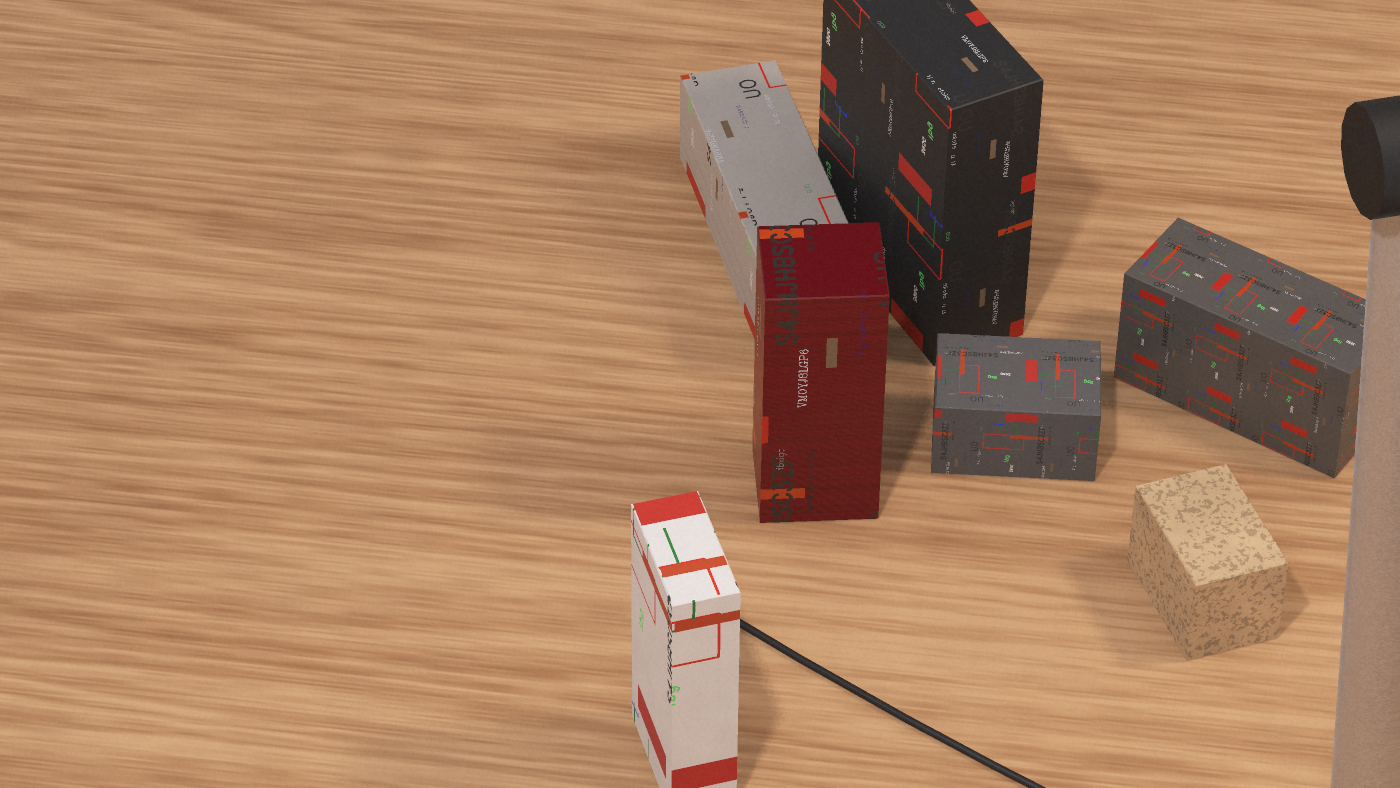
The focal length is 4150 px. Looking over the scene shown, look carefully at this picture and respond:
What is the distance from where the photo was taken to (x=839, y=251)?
2.422 m

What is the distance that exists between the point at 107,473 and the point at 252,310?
0.169 meters

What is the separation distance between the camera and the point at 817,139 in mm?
2783

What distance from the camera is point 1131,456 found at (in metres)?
2.560

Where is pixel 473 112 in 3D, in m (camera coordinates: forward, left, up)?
(2.801, 0.153, 0.190)

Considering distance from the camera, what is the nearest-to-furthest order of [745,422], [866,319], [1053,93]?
[866,319] → [745,422] → [1053,93]

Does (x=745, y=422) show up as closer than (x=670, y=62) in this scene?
Yes

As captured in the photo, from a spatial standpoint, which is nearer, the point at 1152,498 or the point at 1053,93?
the point at 1152,498

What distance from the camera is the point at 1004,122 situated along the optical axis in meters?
2.506

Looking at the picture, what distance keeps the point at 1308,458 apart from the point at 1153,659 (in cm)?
19.6

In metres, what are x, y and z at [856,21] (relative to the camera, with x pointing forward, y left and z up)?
(2.557, -0.096, 0.230)

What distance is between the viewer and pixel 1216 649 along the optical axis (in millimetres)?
2434

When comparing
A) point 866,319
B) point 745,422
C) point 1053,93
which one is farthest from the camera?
point 1053,93

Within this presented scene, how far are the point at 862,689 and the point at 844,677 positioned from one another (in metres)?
0.017

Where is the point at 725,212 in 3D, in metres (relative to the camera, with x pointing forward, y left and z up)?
(2.655, -0.016, 0.116)

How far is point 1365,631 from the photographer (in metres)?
2.006

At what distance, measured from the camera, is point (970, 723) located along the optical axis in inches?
94.31

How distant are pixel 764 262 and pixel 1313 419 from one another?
0.366 m

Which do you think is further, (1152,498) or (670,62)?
(670,62)

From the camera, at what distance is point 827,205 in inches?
103.29

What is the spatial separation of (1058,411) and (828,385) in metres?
0.157

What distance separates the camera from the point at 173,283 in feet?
8.764

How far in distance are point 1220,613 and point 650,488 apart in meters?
0.362
